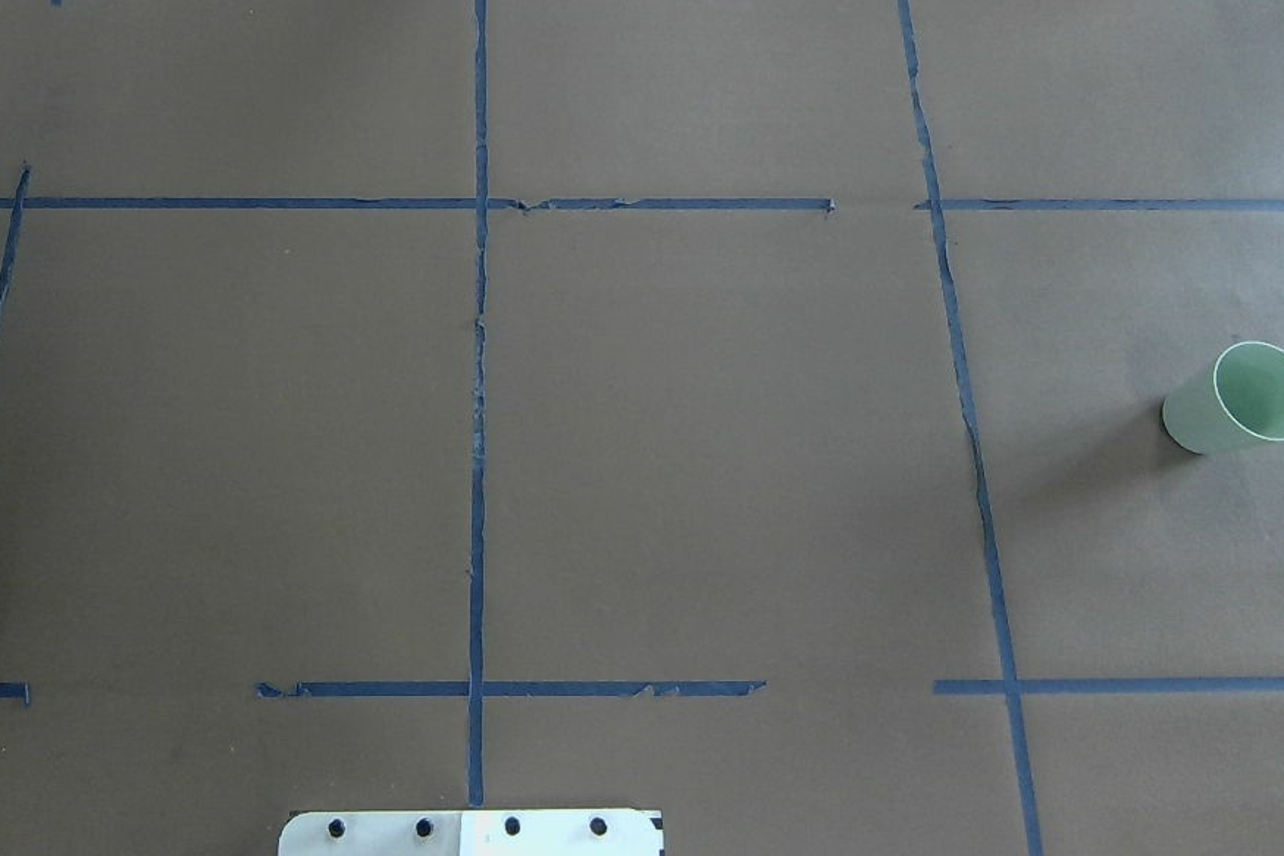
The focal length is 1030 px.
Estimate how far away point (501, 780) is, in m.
0.736
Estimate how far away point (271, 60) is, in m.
0.945
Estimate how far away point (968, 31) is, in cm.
97.2
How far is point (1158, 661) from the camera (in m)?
0.767
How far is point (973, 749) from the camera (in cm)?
74.5
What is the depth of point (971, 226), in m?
0.894
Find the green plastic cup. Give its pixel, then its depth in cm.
(1193, 419), 79.0 cm
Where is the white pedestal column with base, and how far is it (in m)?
(394, 831), 0.710 m
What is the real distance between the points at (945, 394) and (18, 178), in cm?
80.9
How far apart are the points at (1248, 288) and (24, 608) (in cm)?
103.1
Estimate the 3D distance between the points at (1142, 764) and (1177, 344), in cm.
33.8
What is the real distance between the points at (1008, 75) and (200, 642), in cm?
85.3
